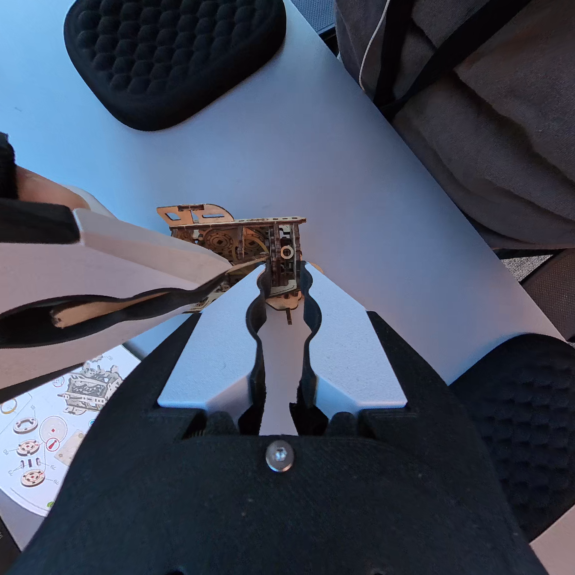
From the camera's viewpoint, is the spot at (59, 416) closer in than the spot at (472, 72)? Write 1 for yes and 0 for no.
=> 0
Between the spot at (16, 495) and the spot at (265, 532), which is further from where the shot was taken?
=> the spot at (16, 495)
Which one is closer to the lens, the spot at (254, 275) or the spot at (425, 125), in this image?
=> the spot at (254, 275)
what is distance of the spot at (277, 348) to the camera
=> ~21.1 centimeters
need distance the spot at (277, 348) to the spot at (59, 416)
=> ~18.5 centimeters
